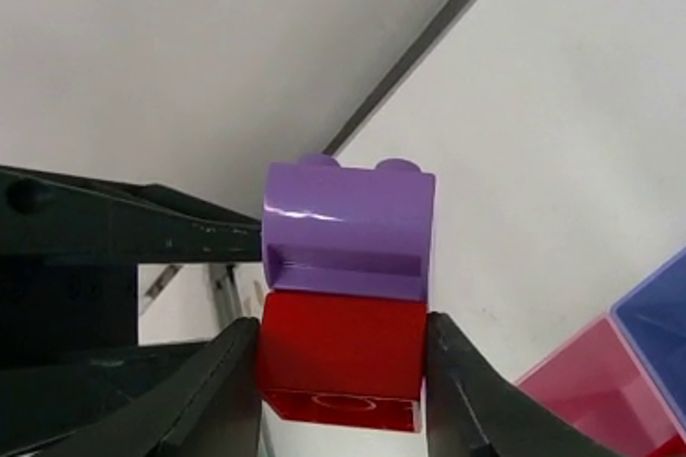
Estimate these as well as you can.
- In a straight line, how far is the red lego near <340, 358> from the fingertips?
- 0.5 inches
